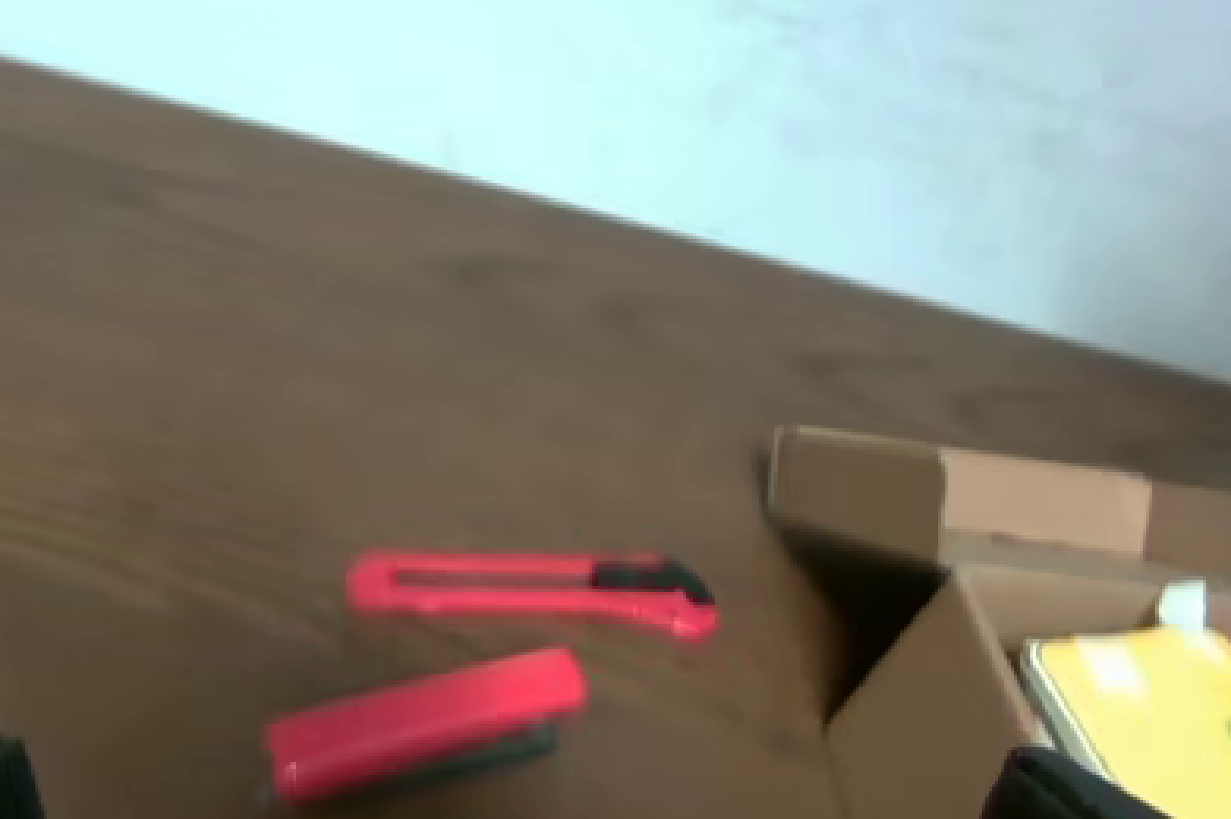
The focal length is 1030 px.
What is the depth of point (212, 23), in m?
0.585
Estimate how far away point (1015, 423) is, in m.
0.572
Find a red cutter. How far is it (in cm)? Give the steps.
Location: (640, 590)
Opposite edges: (351, 570), (712, 600)
Apparent size = √((712 − 351)² + (600 − 570)²) = 362 px
Actual size ≈ 14.5 cm
Depth = focal length × actual size / apparent size = 1030 × 14.5 / 362 = 41.3 cm
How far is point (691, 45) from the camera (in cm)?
56.1
